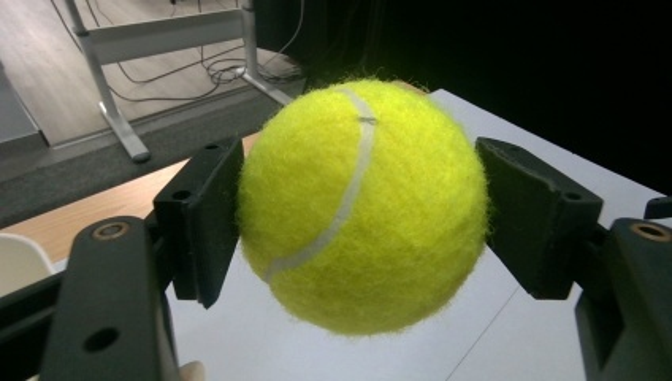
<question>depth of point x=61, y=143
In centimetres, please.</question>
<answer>approximately 148.5 cm</answer>
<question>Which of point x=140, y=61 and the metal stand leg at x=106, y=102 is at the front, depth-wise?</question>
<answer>the metal stand leg at x=106, y=102</answer>
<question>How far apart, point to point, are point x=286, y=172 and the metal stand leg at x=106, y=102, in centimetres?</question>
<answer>approximately 182.3 cm</answer>
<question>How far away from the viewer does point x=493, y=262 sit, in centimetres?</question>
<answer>approximately 36.2 cm</answer>
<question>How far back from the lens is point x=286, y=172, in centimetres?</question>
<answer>approximately 8.5 cm</answer>
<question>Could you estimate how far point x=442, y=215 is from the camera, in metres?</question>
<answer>approximately 0.080 m</answer>
